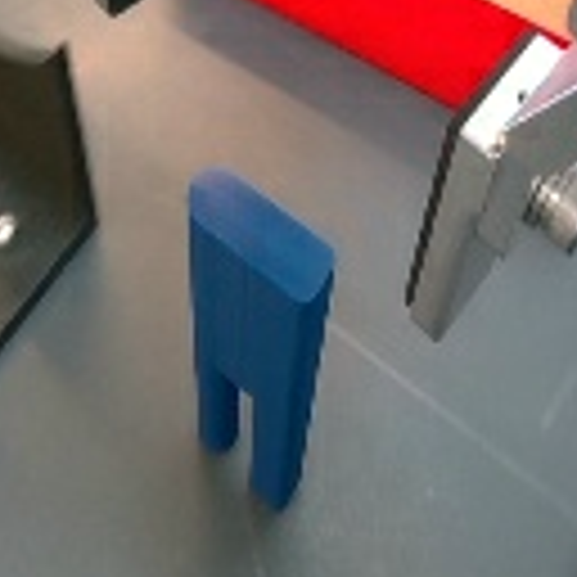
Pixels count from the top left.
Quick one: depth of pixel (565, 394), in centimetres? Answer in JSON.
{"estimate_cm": 27}

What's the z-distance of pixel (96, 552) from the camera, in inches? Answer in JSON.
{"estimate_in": 9}

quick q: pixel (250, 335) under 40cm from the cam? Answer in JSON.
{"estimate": true}

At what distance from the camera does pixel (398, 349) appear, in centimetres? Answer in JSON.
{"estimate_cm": 28}

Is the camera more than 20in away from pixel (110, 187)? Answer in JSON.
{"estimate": false}

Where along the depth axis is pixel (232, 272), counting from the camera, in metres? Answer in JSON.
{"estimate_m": 0.18}

